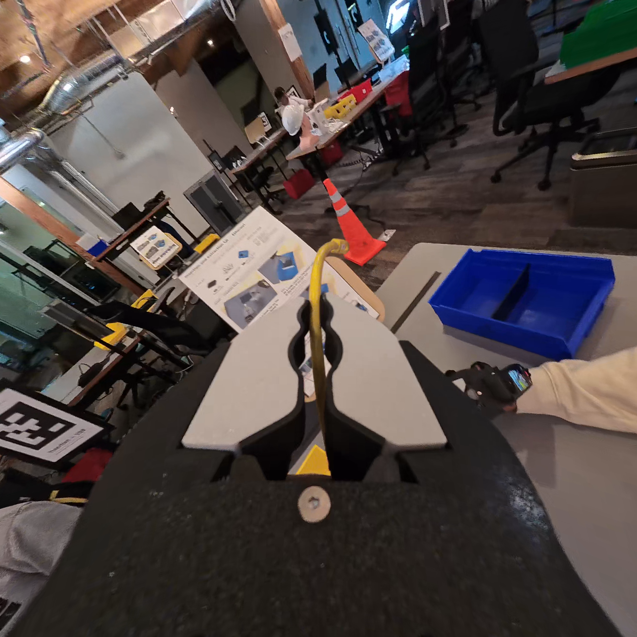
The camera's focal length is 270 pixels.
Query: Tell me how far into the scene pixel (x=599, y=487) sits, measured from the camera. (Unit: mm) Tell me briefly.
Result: Relative to the camera, pixel (x=599, y=487) sits at a depth of 420 millimeters.
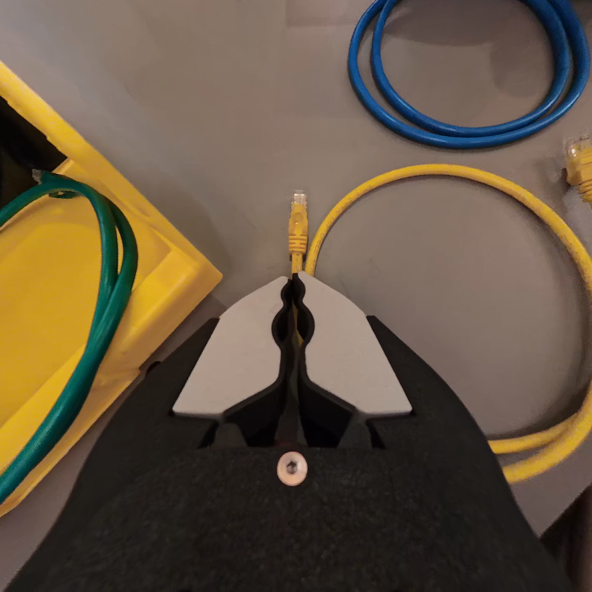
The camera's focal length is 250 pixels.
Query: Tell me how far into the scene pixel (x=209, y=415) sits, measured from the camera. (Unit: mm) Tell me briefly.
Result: Relative to the camera, pixel (x=209, y=415) sits at a depth of 62 millimeters.
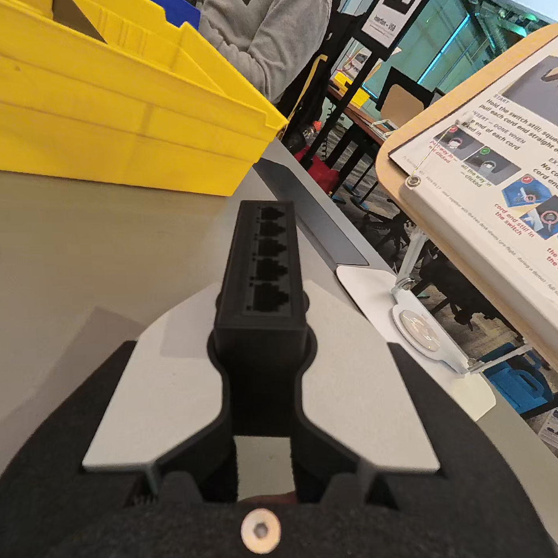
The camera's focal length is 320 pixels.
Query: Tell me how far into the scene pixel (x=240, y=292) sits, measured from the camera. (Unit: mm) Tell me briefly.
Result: Relative to the camera, pixel (x=240, y=292) sits at a depth of 92 millimeters.
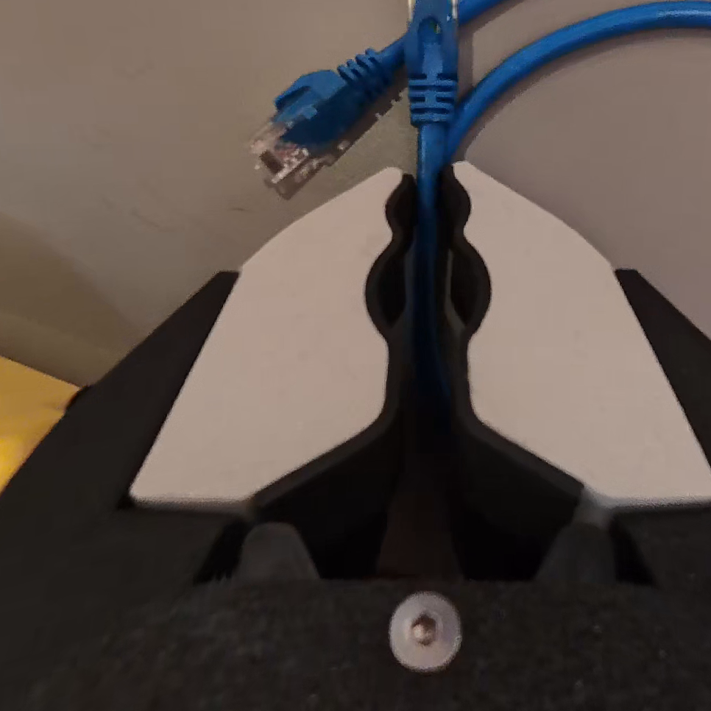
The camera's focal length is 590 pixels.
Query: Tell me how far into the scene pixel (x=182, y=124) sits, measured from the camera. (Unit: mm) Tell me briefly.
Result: Relative to the camera, pixel (x=182, y=124) sits at a depth of 151 millimeters.
